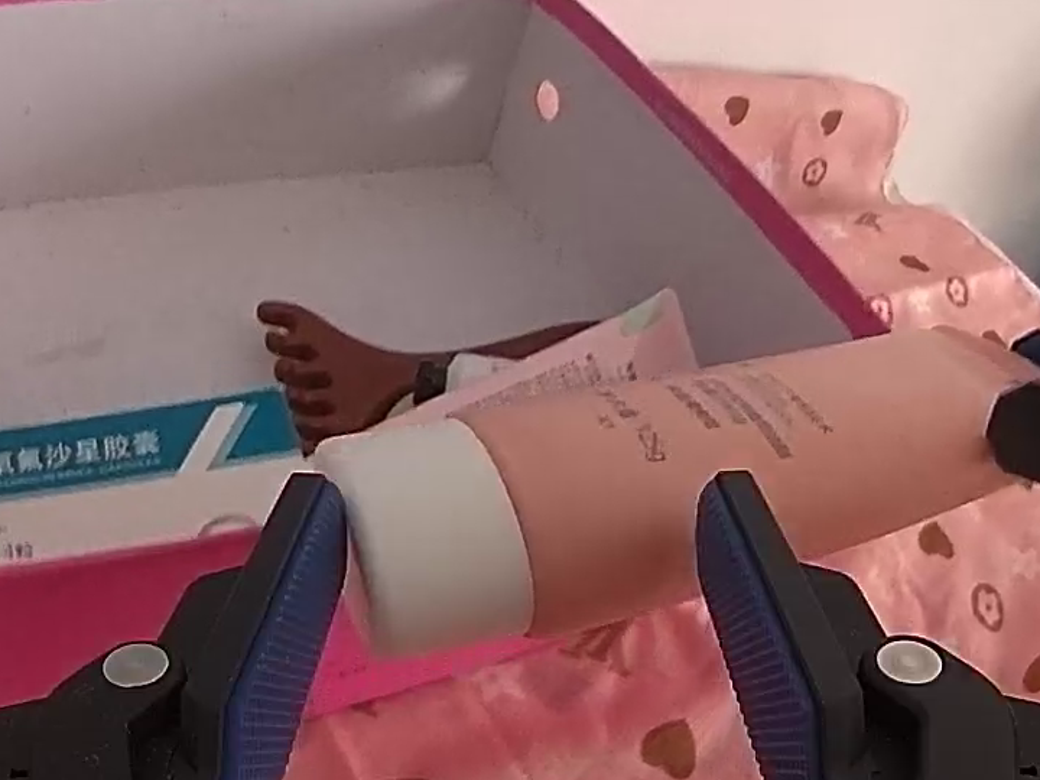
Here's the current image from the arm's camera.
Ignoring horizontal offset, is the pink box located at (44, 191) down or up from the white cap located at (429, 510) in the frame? up
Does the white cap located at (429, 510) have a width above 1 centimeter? Yes.
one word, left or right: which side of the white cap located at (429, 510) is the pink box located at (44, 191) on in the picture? left
